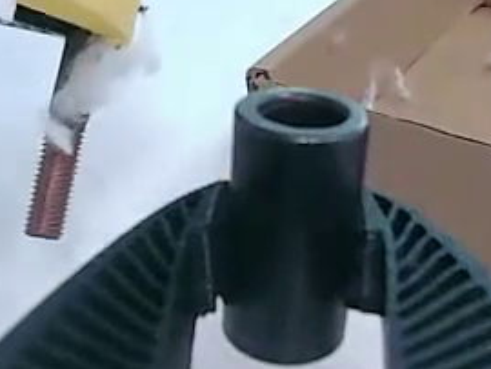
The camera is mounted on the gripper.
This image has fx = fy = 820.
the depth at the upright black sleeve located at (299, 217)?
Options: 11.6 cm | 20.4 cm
11.6 cm
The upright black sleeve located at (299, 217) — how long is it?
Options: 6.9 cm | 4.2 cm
4.2 cm
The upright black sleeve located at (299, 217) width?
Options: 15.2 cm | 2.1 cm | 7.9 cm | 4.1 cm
2.1 cm
